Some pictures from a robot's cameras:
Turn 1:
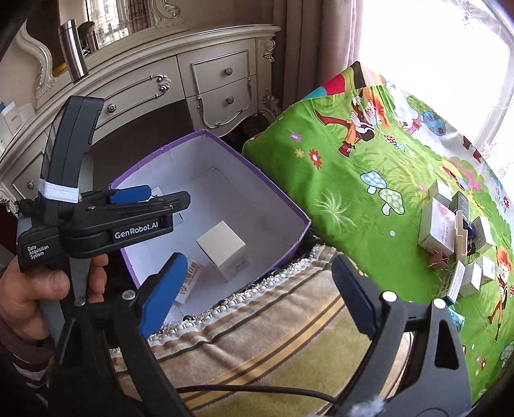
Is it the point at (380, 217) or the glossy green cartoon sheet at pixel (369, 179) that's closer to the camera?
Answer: The point at (380, 217)
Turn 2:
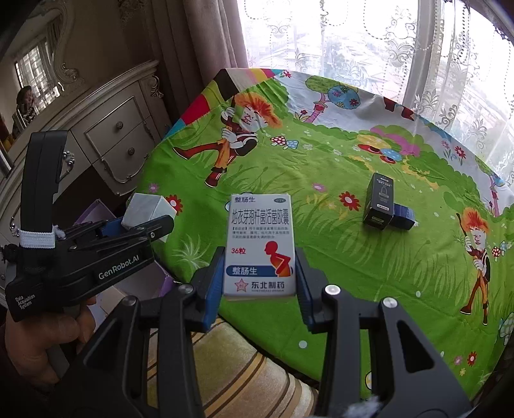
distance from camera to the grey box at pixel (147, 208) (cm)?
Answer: 17.2 centimetres
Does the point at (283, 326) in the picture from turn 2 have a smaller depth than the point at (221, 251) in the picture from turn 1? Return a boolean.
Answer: True
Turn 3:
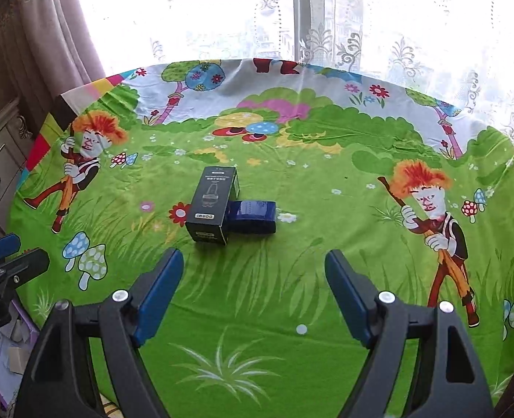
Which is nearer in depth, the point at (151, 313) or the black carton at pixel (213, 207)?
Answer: The point at (151, 313)
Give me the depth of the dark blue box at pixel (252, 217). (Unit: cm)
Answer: 23.1 centimetres
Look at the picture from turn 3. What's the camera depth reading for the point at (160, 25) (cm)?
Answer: 41.1 centimetres
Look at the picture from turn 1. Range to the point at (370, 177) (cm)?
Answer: 31.1 centimetres
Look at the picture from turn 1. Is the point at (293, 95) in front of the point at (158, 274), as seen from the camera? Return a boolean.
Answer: False
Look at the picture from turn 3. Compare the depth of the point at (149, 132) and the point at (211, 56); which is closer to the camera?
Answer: The point at (149, 132)
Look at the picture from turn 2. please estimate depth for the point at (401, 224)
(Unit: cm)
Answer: 24.9 centimetres
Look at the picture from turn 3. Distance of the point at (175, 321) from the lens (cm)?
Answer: 19.2 centimetres
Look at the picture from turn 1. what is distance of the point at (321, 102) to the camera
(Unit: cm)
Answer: 35.5 centimetres
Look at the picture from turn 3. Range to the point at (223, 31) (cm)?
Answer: 43.2 centimetres
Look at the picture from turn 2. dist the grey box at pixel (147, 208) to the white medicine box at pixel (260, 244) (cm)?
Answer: 12.8 centimetres
